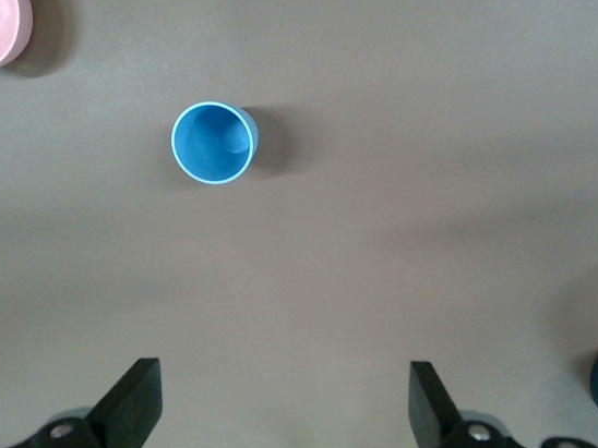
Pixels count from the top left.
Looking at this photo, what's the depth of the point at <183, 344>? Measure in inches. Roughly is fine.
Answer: Relative to the camera, the point at <183, 344> sits at a depth of 24 inches.
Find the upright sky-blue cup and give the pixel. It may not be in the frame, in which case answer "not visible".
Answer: <213, 142>
